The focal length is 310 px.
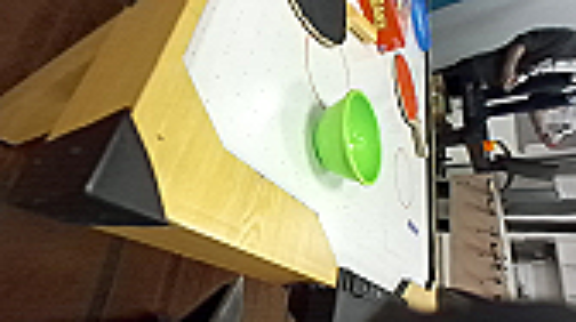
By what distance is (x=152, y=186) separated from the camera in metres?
0.192

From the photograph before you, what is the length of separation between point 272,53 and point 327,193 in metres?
0.182

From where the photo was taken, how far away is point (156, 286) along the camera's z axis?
99.1 centimetres

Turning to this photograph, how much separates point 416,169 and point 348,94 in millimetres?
513

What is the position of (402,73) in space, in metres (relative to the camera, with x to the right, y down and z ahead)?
(0.275, -0.209, 0.740)

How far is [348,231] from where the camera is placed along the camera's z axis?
436 millimetres

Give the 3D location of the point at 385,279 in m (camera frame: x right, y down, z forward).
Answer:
(0.168, 0.203, 0.533)

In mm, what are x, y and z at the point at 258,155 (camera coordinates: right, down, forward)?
(-27, -5, 298)

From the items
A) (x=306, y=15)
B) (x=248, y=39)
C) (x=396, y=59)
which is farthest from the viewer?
(x=396, y=59)

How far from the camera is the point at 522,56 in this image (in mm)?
1865

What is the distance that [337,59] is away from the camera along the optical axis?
18.43 inches

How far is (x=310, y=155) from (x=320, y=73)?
0.120 meters

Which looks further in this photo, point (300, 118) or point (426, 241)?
point (426, 241)

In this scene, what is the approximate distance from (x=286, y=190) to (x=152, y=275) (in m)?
0.855

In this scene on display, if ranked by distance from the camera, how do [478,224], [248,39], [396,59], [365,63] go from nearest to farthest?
[248,39] → [365,63] → [396,59] → [478,224]

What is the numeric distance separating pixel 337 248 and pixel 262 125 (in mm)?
203

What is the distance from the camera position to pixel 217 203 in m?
0.232

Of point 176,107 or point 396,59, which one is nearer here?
point 176,107

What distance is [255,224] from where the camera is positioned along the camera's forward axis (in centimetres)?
26.1

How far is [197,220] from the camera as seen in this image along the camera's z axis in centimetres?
22.3

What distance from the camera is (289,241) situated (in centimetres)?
29.6

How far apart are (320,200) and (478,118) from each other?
2.065 metres

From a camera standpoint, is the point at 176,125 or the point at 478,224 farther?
the point at 478,224
